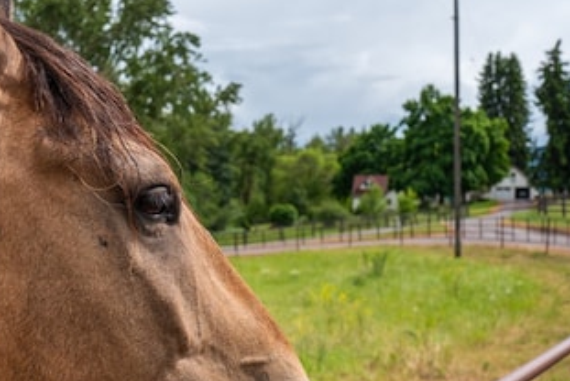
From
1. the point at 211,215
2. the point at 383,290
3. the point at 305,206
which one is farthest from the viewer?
the point at 305,206

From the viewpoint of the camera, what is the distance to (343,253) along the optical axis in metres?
25.8

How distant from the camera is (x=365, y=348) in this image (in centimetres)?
929

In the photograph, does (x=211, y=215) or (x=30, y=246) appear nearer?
(x=30, y=246)

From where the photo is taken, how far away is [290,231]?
4161 cm

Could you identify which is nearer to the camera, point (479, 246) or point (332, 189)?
point (479, 246)

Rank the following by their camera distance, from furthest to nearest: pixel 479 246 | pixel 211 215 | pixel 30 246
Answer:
1. pixel 211 215
2. pixel 479 246
3. pixel 30 246

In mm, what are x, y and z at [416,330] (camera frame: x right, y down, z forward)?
(1835, 1973, 10478)

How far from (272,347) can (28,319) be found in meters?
0.44

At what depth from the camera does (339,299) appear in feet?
43.4

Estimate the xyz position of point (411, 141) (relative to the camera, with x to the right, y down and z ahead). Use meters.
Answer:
(9.81, -3.74, 59.65)

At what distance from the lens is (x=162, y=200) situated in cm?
130

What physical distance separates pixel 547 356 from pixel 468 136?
5627cm

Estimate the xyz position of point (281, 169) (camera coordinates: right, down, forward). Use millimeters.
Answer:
(-390, -1790, 64723)

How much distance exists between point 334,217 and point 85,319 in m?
48.7

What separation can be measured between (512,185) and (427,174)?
24872 millimetres

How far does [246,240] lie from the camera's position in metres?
37.8

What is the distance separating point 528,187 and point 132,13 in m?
61.8

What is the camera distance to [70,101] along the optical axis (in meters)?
1.27

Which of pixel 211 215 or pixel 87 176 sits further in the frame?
pixel 211 215

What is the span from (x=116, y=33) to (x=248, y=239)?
21.3 metres

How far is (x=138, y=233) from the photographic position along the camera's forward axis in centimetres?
127

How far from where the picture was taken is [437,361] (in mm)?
8580
